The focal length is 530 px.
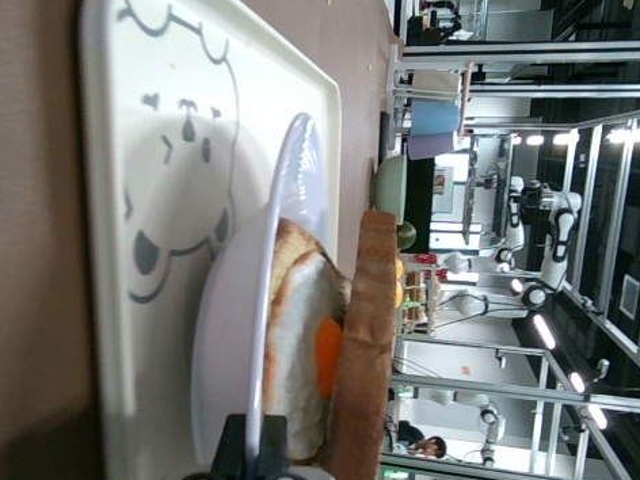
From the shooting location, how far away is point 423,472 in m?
1.536

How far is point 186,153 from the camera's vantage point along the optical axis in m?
0.198

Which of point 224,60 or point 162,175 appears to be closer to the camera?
point 162,175

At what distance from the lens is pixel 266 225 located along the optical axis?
15.3cm

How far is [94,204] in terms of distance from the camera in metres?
0.140

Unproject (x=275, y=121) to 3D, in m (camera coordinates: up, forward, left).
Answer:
(0.071, 0.318, 0.027)

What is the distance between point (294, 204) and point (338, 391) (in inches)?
3.52

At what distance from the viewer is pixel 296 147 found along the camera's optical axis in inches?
8.05

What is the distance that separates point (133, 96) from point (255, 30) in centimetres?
10.7

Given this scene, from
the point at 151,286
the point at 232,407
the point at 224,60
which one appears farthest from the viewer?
the point at 224,60

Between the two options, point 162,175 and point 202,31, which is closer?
point 162,175

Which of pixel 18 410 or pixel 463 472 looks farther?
pixel 463 472

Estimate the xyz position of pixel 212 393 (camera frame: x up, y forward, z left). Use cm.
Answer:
(-4.8, 15.9, 3.3)

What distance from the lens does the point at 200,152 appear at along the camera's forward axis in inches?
8.31

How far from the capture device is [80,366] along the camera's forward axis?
0.473 ft

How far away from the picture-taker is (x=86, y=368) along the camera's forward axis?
0.146m

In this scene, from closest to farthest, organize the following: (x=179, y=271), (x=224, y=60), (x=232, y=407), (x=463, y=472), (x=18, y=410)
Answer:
1. (x=18, y=410)
2. (x=232, y=407)
3. (x=179, y=271)
4. (x=224, y=60)
5. (x=463, y=472)

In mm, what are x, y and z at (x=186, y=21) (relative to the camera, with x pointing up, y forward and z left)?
(80, 194, 49)

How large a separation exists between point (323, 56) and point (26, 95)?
376mm

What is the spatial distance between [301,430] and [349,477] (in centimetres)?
2.3

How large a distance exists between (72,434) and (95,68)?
100mm

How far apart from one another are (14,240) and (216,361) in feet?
0.222

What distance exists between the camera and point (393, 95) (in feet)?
3.906
